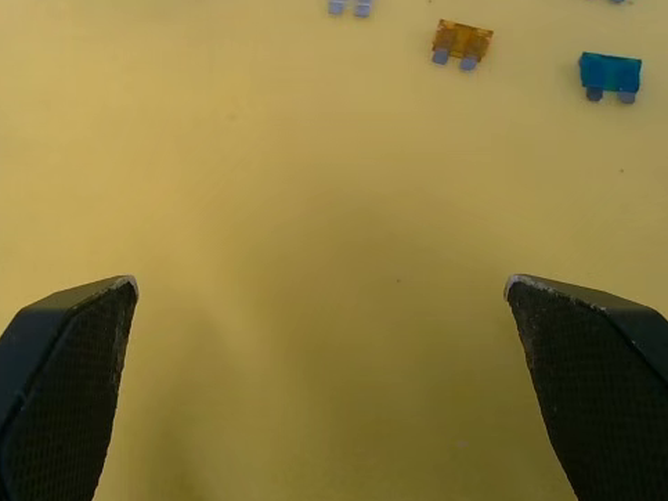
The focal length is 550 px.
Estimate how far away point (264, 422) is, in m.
0.11
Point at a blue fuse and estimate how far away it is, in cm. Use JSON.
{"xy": [603, 71], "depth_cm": 17.3}
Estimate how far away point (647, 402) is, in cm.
6.5
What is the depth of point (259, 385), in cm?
11.2
